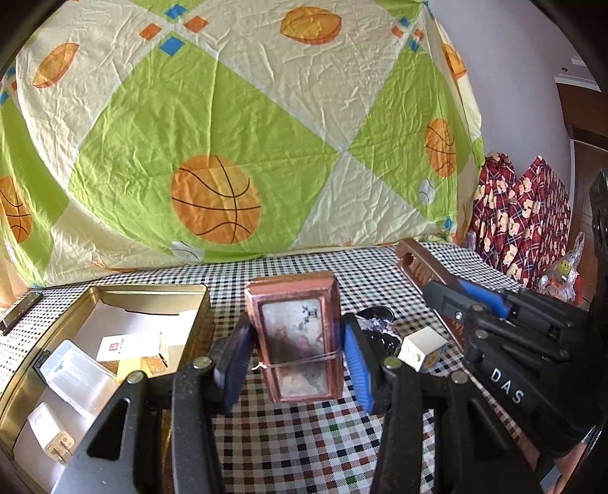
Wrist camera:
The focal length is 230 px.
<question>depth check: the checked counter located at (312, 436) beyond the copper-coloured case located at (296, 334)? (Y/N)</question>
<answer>Y.</answer>
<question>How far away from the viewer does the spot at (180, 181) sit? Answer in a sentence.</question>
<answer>The distance between the camera and the spot at (180, 181) comes out to 334 millimetres.</answer>
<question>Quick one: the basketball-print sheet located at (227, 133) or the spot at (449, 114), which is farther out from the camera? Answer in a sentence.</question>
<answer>Depth comparison of the spot at (449, 114) and the basketball-print sheet located at (227, 133): the farther is the spot at (449, 114).</answer>
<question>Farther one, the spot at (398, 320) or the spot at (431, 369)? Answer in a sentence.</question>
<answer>Checking the spot at (398, 320) against the spot at (431, 369), the farther from the camera turns out to be the spot at (398, 320).</answer>
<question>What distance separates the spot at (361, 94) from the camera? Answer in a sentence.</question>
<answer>The range from the camera to the spot at (361, 94) is 370 millimetres.</answer>
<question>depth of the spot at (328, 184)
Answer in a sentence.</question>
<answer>Measured from the camera, the spot at (328, 184) is 420 millimetres away.</answer>
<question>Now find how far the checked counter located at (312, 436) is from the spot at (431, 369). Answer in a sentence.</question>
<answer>Measured in 3D, the distance from the spot at (431, 369) to the checked counter located at (312, 436) is 139 millimetres.</answer>
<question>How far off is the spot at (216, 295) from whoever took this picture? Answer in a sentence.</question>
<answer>The spot at (216, 295) has a depth from the camera of 333 millimetres.</answer>
